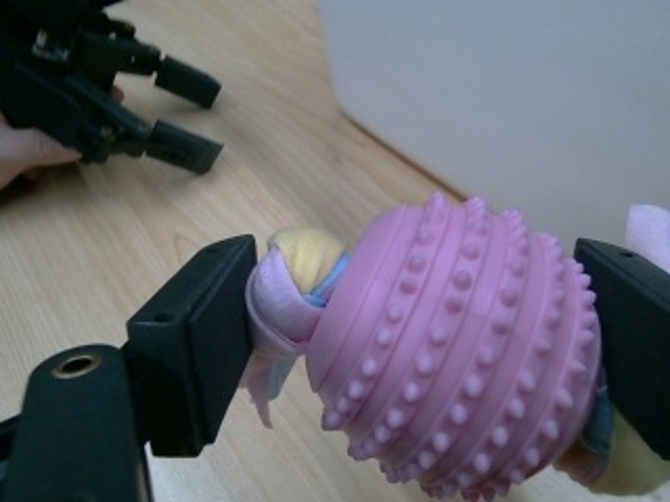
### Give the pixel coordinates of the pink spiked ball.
(461,350)

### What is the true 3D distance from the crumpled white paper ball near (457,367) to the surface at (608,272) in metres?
no crumpled white paper ball in this image

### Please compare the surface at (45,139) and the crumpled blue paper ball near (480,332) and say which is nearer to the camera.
can't see any crumpled blue paper ball

